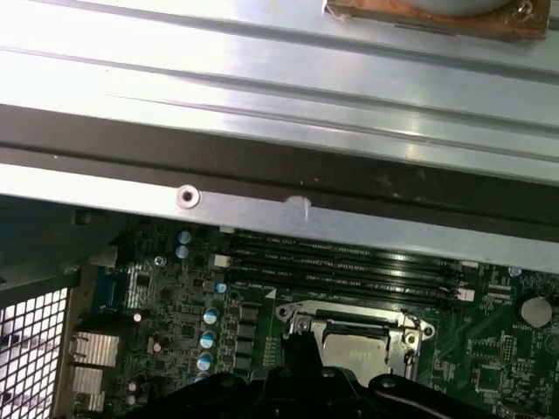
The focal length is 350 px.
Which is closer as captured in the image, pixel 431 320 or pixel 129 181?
pixel 129 181

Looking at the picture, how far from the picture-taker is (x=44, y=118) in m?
0.070

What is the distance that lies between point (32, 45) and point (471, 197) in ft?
0.971

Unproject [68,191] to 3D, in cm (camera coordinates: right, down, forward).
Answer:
(-4.3, -0.4, 7.1)

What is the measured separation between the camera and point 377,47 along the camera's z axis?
24.7cm

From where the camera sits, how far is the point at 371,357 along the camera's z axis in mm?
212

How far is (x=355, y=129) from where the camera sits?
0.249 m

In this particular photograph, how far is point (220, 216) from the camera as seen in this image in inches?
2.82

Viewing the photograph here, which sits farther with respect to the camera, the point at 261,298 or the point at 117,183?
the point at 261,298

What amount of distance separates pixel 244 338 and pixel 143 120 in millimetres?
164

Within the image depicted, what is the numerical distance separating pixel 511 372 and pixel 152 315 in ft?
0.769

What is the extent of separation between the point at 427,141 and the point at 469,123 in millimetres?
33

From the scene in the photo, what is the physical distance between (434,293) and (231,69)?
204mm

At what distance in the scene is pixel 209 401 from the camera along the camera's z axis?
9.5 centimetres

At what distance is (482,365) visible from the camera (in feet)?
0.729

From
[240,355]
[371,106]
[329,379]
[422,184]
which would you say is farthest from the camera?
[371,106]

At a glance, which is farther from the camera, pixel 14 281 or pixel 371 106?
pixel 371 106

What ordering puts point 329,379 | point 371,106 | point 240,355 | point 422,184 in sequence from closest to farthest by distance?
1. point 422,184
2. point 329,379
3. point 240,355
4. point 371,106

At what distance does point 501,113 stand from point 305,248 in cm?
17.6

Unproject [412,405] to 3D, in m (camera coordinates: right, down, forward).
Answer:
(0.038, 0.055, 0.097)

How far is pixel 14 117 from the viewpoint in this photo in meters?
0.070

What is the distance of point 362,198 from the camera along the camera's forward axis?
7.2cm

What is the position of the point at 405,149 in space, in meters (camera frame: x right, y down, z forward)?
(0.093, -0.046, 0.250)
